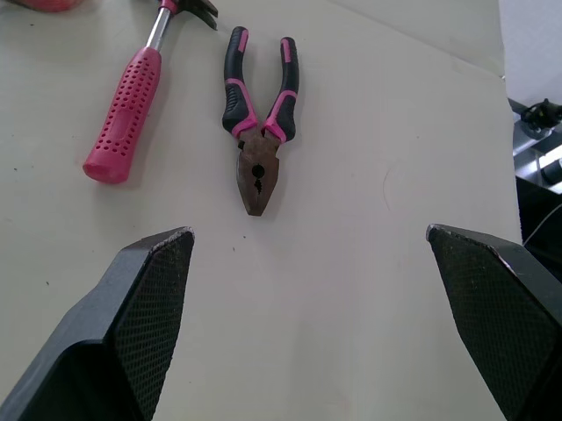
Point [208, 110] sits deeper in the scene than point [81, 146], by 33 millimeters.
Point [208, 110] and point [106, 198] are 89 millimeters apart.
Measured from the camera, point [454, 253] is 89 millimeters away.
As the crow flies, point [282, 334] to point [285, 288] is 26 millimeters.
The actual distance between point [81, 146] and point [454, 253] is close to 206 millimeters.
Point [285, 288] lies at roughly 204 millimeters from the camera.
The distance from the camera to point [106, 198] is 196 millimeters.
